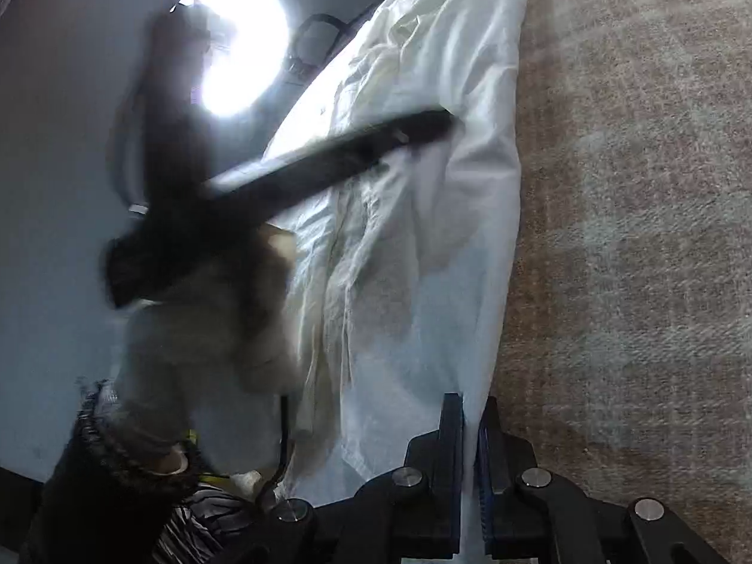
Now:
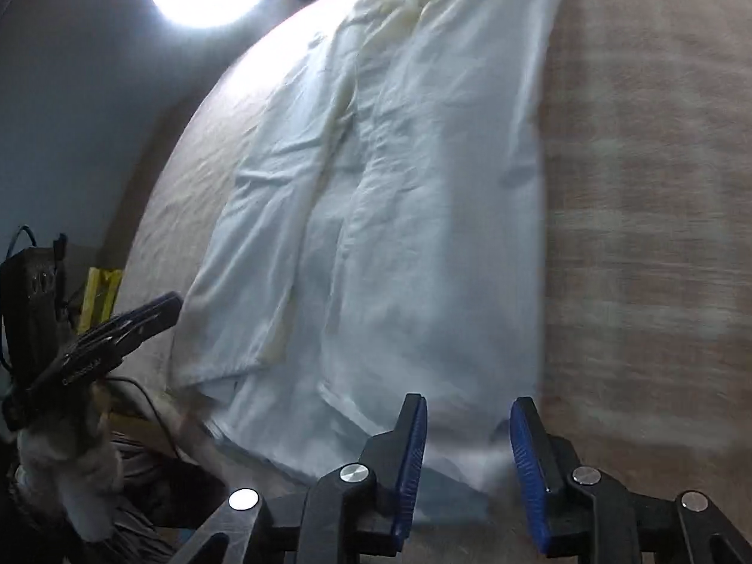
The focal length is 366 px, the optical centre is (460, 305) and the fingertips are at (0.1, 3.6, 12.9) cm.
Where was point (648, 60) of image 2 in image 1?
[621, 29]
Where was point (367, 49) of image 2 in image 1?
[358, 106]
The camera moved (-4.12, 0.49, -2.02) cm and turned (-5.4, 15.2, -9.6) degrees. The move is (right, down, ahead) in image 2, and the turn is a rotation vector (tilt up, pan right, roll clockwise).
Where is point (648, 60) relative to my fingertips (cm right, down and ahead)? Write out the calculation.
Same point in image 1: (621, 29)
Lens distortion: large, but it mostly cancels out here
With the camera's turn undone = (621, 29) rotated by (5.4, -15.2, 9.6) degrees = (567, 24)
Parallax in x = 567 - 648 = -81 px
Pixels from centre = 567 - 460 = 107 px
Depth = (focal length * move right - pixels from centre * move ahead) / parallax = (366 * (-4.12) - 107 * (-2.02)) / (-81) = (-1507.92 - (-216.14)) / (-81) = -1291.78 / (-81) = 15.9 cm
Right of the camera ~ 11.1 cm
Down from the camera ~ -14.4 cm
From the fingertips = (right, down, depth) - fingertips = (11.1, -14.4, 15.9) - (0.1, 3.6, 12.9) = (11.0, -18.0, 3.0) cm
Between the fingers? no
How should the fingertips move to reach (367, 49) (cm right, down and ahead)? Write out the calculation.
Same point in image 1: (358, 106)
Lens distortion: too large to triangulate
Depth ~ 22.8 cm
Right of the camera ~ -7.3 cm
Down from the camera ~ -19.9 cm
From the fingertips = (right, down, depth) - fingertips = (-7.3, -19.9, 22.8) - (0.1, 3.6, 12.9) = (-7.4, -23.5, 9.9) cm
Between the fingers? no
